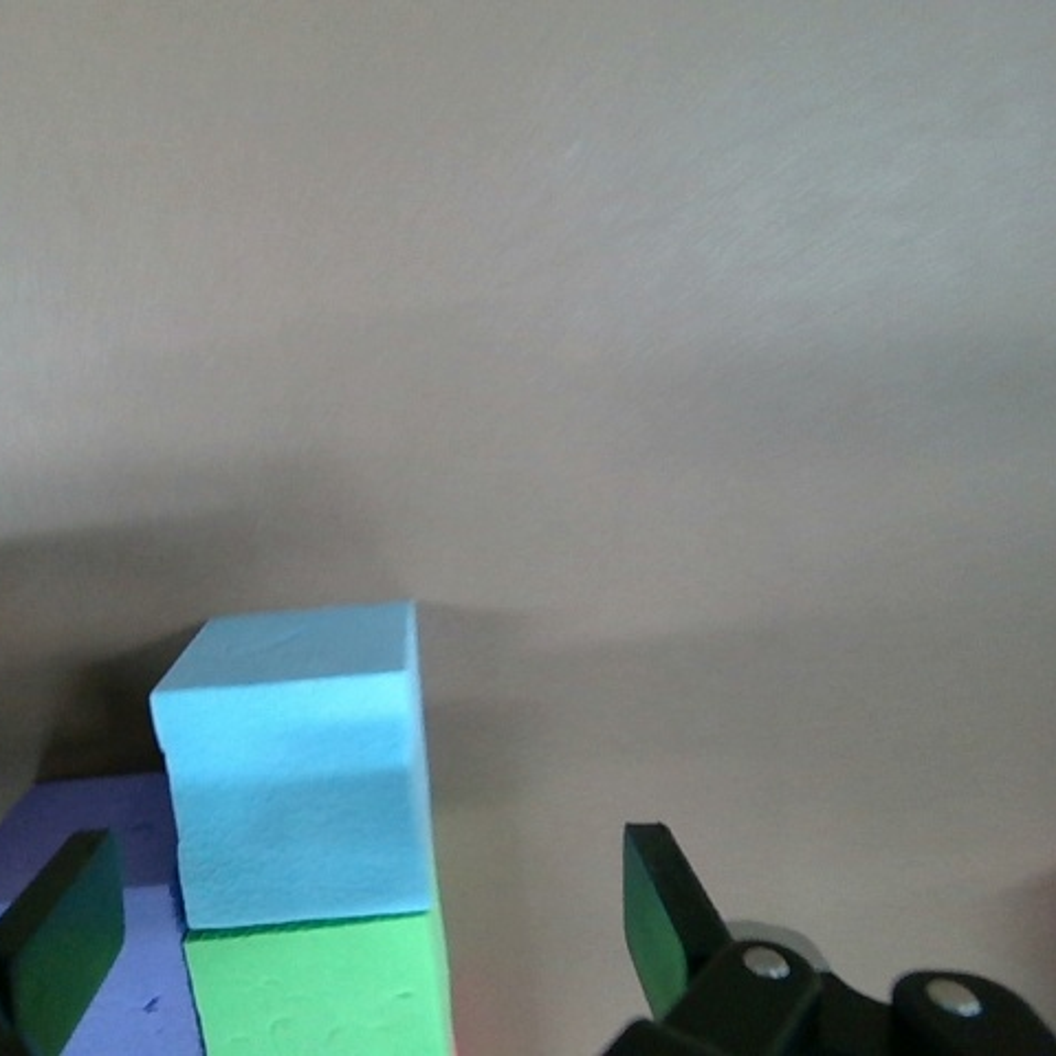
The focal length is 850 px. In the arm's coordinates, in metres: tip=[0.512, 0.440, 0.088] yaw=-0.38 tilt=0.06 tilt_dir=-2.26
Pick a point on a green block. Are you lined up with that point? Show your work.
Green block: at (339, 988)
Going straight down, the gripper lands at: (382, 777)
Offset right in the image ~ -0.011 m
Offset up in the image ~ -0.054 m
Image right, in the arm's axes = (cos(yaw), sin(yaw)) = (cos(-0.38), sin(-0.38)) = (0.929, -0.371)
Image up, in the arm's axes = (-sin(yaw), cos(yaw)) = (0.371, 0.929)
Move = offset right * image right + offset up * image up = -0.011 * (0.929, -0.371) + (-0.054) * (0.371, 0.929) = (-0.030, -0.046) m
Target = tip + move = (0.512, 0.440) + (-0.030, -0.046) = (0.482, 0.394) m
Length of the move = sqrt((-0.030)**2 + (-0.046)**2) = 0.055 m
Lined up (within 0.02 m)? 0.055 >= 0.02, so no
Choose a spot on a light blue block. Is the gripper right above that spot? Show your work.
Light blue block: at (289, 731)
Going straight down, the gripper lands at: (382, 777)
Offset right in the image ~ -0.020 m
Offset up in the image ~ 0.012 m
Image right, in the arm's axes = (cos(yaw), sin(yaw)) = (cos(-0.38), sin(-0.38)) = (0.929, -0.371)
Image up, in the arm's axes = (-sin(yaw), cos(yaw)) = (0.371, 0.929)
Move = offset right * image right + offset up * image up = -0.020 * (0.929, -0.371) + 0.012 * (0.371, 0.929) = (-0.014, 0.019) m
Target = tip + move = (0.512, 0.440) + (-0.014, 0.019) = (0.498, 0.459) m
Length of the move = sqrt((-0.014)**2 + 0.019**2) = 0.024 m
Lined up (within 0.02 m)? 0.024 >= 0.02, so no
